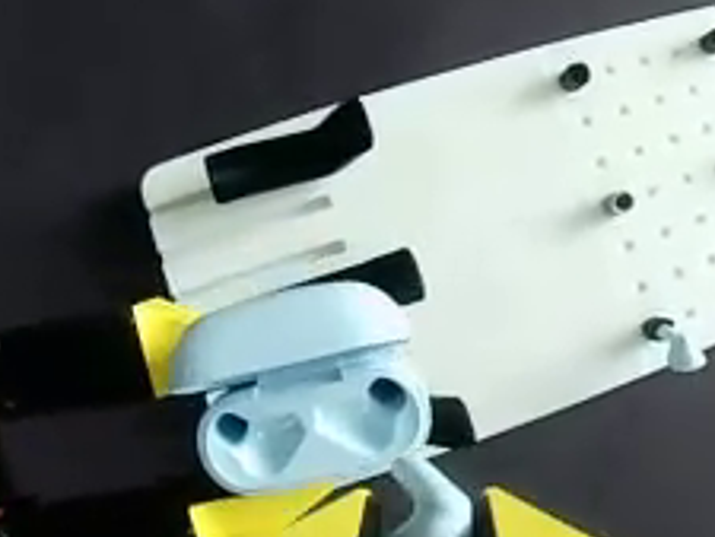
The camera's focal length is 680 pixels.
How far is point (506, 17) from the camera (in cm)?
30.4
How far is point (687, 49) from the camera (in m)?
0.307
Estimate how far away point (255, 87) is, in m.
0.289
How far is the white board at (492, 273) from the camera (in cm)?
30.3
